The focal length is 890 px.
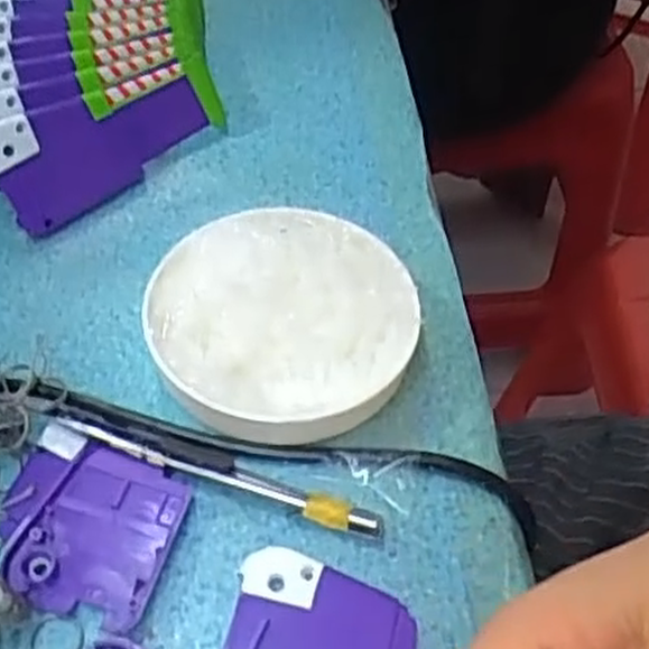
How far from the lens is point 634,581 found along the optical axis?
8.79 inches

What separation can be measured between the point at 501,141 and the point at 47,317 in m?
0.635

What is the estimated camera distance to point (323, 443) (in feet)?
1.112

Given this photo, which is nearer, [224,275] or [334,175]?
[224,275]

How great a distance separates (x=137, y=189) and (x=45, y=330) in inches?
3.52

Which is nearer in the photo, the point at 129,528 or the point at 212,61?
the point at 129,528

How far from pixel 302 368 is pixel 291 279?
3.7 centimetres

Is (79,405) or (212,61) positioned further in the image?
(212,61)

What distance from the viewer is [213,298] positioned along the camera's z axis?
1.168 ft

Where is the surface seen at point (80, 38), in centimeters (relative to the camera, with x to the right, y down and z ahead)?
(-12.3, -14.3, 43.8)

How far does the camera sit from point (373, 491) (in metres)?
0.331

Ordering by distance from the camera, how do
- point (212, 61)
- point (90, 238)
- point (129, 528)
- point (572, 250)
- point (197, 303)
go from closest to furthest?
point (129, 528)
point (197, 303)
point (90, 238)
point (212, 61)
point (572, 250)

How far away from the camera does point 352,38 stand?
1.644ft

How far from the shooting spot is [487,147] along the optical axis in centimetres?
90.4

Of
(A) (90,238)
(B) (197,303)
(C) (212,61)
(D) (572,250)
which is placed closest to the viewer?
(B) (197,303)

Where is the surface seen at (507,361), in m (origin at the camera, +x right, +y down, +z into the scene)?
(0.249, 0.051, 1.226)

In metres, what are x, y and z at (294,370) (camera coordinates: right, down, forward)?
(-0.012, 0.018, 0.355)

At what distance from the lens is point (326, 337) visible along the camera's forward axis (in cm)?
35.9

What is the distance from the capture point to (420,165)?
44.0 centimetres

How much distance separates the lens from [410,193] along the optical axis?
426 millimetres

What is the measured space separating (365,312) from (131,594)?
5.51 inches

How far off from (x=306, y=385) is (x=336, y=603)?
8.8 cm

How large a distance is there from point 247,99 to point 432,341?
0.178 meters
